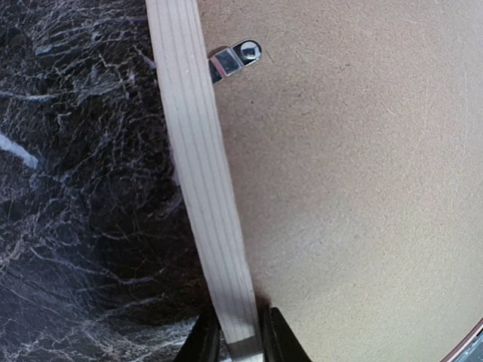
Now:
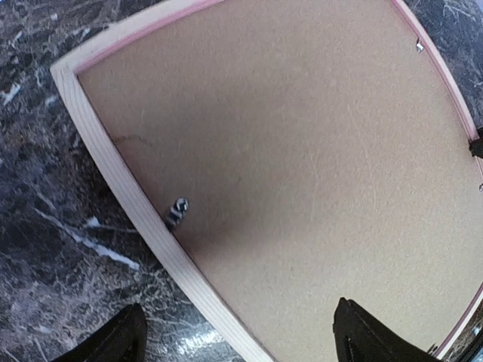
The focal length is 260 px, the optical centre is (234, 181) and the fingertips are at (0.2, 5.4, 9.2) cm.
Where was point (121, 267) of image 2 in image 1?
[12, 163]
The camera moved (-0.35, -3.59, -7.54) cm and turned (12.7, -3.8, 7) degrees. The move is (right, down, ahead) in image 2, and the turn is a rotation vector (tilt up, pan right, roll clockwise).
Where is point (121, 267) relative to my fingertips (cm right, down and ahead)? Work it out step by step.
Same point in image 1: (12, 163)
Lens distortion: too large to triangulate
Depth ~ 15.0 cm
Right of the camera ~ -7.3 cm
Down from the camera ~ 5.5 cm
Offset = (right, down, depth) - fingertips = (-7.3, 5.5, 15.0) - (0.2, 5.4, 9.2) = (-7.5, 0.1, 5.8) cm
Would closing now pinch that exact spot? no
